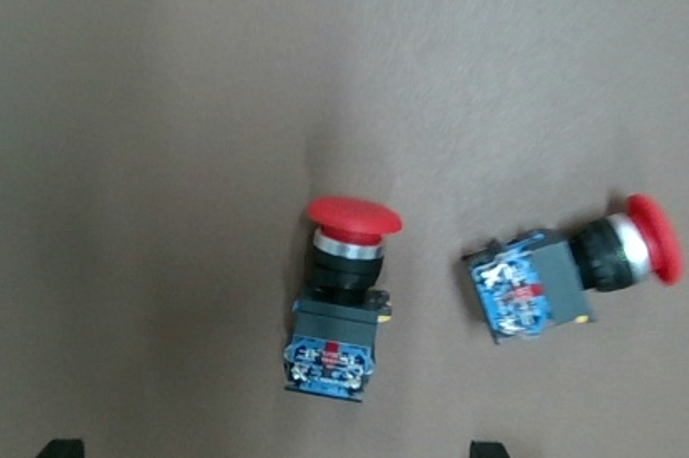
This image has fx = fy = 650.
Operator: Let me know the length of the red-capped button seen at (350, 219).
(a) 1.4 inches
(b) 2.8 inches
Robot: (a)
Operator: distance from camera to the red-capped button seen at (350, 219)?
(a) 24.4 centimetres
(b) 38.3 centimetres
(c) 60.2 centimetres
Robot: (a)
